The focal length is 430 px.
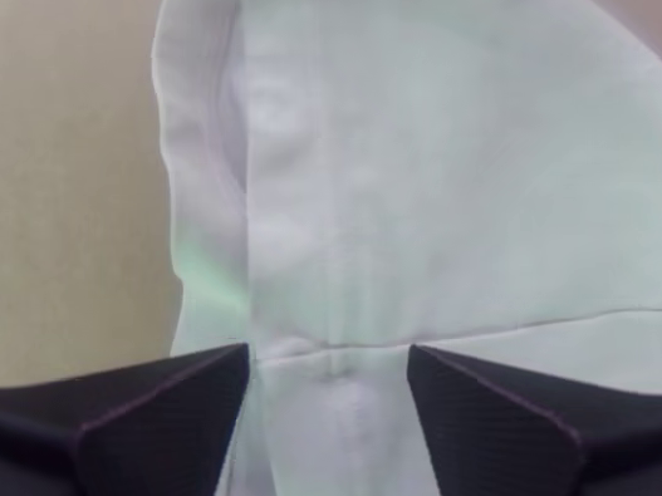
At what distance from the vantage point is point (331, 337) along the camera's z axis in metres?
0.125

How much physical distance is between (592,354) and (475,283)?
2.11 inches

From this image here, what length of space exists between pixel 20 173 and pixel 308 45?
116mm

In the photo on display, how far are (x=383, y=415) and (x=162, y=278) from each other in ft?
0.273

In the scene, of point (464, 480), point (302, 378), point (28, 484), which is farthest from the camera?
point (302, 378)

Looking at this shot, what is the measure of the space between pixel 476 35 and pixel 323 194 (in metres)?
0.085

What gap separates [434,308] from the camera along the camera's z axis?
12.9 centimetres

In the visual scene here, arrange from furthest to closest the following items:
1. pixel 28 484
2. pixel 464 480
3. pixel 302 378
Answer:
pixel 302 378, pixel 464 480, pixel 28 484

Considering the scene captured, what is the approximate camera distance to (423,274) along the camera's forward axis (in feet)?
0.424

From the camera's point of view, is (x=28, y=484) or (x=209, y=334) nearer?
(x=28, y=484)

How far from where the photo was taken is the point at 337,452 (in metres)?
0.123

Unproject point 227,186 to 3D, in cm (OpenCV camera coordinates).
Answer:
(-3.1, -1.9, 12.8)

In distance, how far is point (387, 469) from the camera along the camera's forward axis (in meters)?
0.124

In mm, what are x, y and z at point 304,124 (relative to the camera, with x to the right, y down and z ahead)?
(-8, -38, 131)

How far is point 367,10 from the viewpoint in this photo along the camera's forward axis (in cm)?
13.7

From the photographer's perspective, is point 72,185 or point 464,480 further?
point 72,185

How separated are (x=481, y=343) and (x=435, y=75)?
0.296 feet

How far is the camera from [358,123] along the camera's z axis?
0.133 metres

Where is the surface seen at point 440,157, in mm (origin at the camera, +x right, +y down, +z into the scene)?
(35, -29, 134)

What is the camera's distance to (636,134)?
0.468 feet

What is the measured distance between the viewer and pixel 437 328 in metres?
0.129
